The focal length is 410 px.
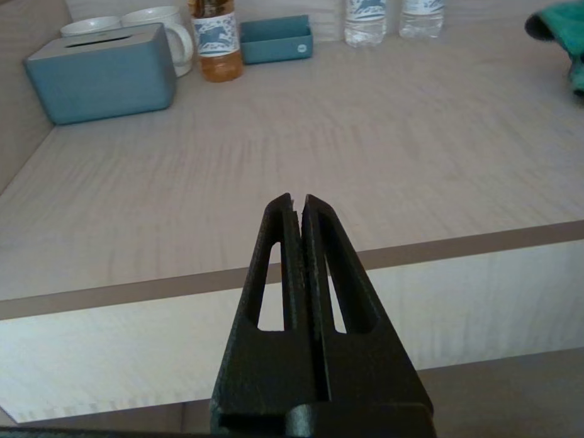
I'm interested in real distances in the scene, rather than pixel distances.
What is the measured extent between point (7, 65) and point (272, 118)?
0.306 metres

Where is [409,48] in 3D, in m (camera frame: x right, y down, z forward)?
(0.179, -0.261, 0.642)

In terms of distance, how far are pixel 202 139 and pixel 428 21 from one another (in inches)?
17.08

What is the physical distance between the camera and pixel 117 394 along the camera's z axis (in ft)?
1.105

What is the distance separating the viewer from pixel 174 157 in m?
0.426

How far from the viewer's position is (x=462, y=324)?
1.087ft

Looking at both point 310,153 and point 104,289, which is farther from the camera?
point 310,153

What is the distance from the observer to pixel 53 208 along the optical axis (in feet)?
1.200

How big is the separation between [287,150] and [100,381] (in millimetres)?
270

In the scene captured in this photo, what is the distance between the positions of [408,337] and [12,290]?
30.8 cm

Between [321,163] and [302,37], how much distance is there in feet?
1.058

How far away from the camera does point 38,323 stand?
0.911 feet

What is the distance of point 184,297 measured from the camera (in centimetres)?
27.7

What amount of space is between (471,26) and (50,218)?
2.304 ft

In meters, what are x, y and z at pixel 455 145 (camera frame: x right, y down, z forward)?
(0.152, -0.069, 0.397)

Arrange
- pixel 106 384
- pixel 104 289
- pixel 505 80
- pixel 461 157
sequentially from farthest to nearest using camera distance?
pixel 505 80 → pixel 461 157 → pixel 106 384 → pixel 104 289

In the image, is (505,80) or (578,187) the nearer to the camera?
(578,187)

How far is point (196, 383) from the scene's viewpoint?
33.6cm

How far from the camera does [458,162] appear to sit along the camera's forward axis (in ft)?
1.223

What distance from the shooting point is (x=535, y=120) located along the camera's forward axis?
0.427 meters

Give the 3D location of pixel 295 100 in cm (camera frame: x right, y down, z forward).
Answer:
(0.3, -14.9, 51.8)

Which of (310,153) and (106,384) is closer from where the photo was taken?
(106,384)

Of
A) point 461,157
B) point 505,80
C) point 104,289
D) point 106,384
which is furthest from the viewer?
point 505,80
